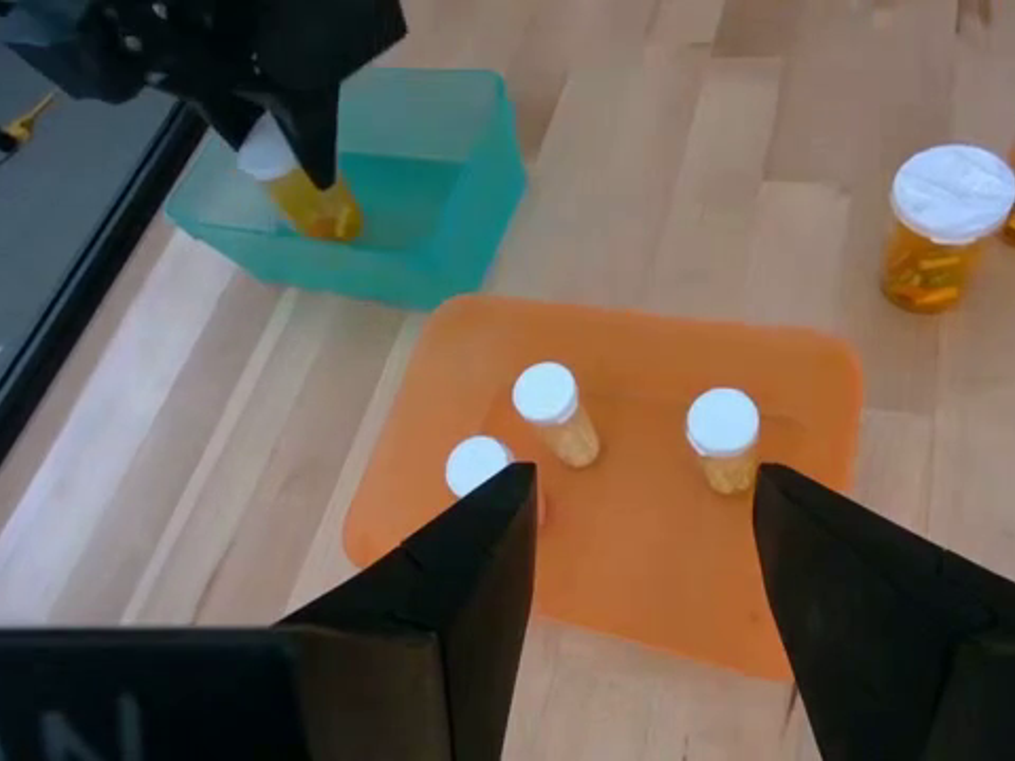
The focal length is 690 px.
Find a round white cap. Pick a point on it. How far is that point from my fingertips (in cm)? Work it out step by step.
Where the fingertips would meet: pixel (644, 507), depth ≈ 11.0 cm
Round white cap: pixel (724, 413), depth ≈ 25.9 cm
Forward = object depth - fingertip depth = 25.9 - 11.0 = 14.9 cm
Right of the fingertips ≈ 4.4 cm
Down from the fingertips ≈ -0.9 cm
Total distance = sqrt(forward^2 + right^2 + down^2) = sqrt(14.9^2 + 4.4^2 + (-0.9)^2) = 15.6 cm
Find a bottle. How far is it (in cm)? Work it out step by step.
Pixel: (952, 191)
Opposite edges: (896, 305), (976, 146)
Span in the image = sqrt((976 - 896)^2 + (305 - 146)^2) = 178 px
Actual span ≈ 7.7 cm
Distance from the camera = focal length * actual span / span in the image = 690 * 7.7 / 178 = 29.8 cm
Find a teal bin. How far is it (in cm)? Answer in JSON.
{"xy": [428, 144], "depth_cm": 44.4}
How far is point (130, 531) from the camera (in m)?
0.383
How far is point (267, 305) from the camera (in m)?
0.437
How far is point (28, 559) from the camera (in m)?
0.391
